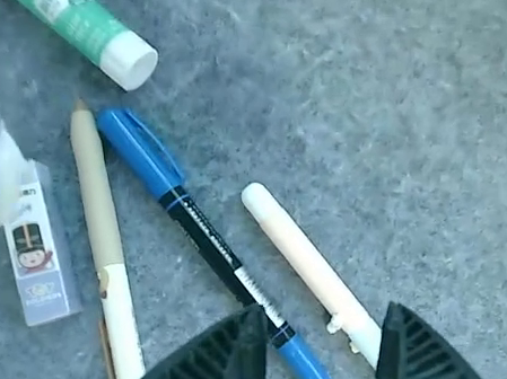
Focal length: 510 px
The real-world distance between the small box located at column 35, row 235 and the white pen located at column 349, row 316 is approximately twelve centimetres.
Relative to the camera, the blue pen located at column 138, row 147 sits at a depth of twenty centimetres.
The distance from the camera to the white pen located at column 349, row 316 is twenty centimetres.
A string stretched from the blue pen located at column 138, row 147 to the beige pen located at column 101, row 216 would measure three centimetres.
From the lens, the beige pen located at column 101, row 216 is about twenty centimetres away.
Along the camera's viewing axis, the small box is nineteen centimetres out.
The longest measurement of the small box is around five centimetres.
